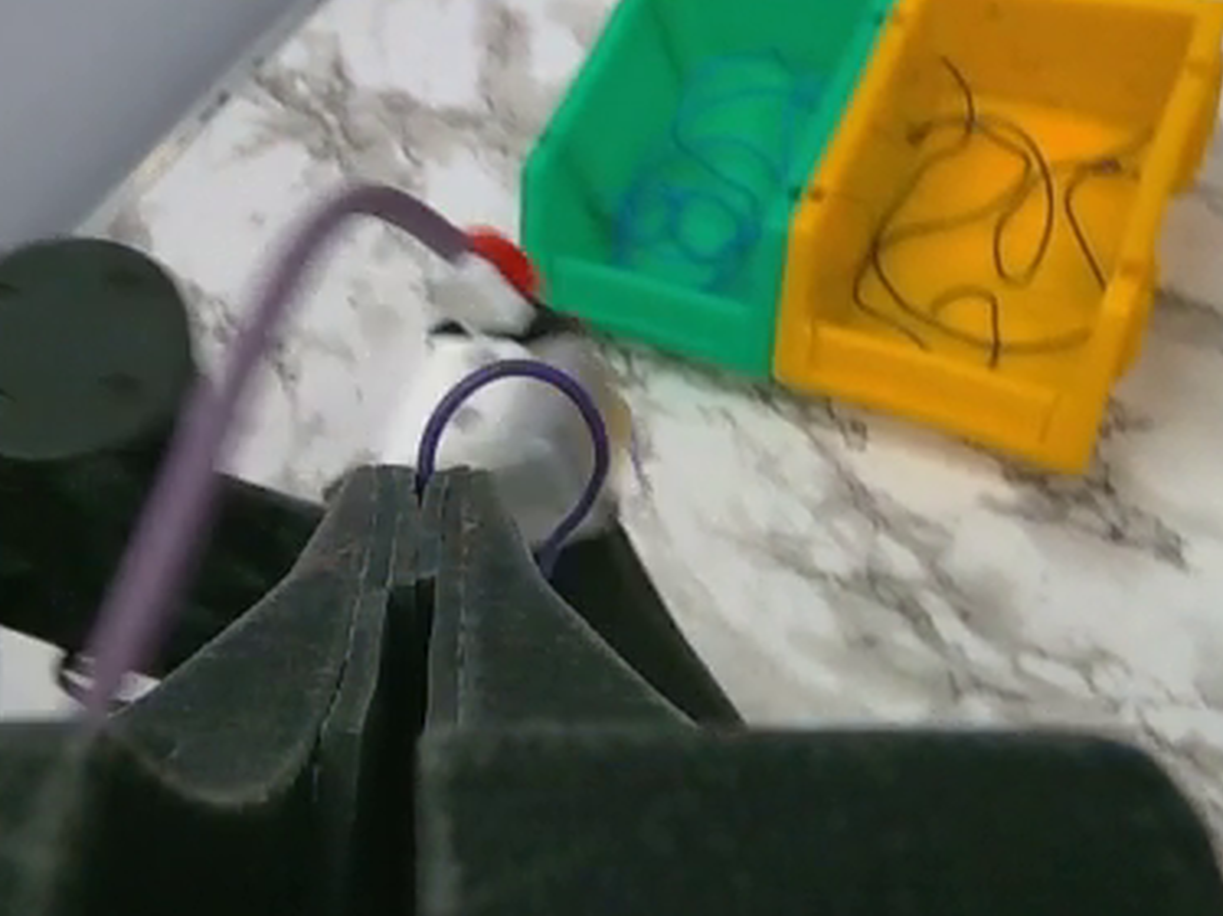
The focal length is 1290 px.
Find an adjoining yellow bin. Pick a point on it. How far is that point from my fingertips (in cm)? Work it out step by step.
Where the fingertips would meet: at (430, 494), depth: about 14.9 cm
Adjoining yellow bin: at (972, 250), depth: about 53.9 cm
Forward = object depth - fingertip depth = 53.9 - 14.9 = 39.0 cm
Right of the fingertips: about 21.2 cm
Down from the fingertips: about -5.1 cm
Distance = sqrt(forward^2 + right^2 + down^2) = sqrt(39.0^2 + 21.2^2 + (-5.1)^2) = 44.7 cm
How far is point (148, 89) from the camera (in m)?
0.79
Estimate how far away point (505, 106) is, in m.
0.68
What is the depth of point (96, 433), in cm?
25.8
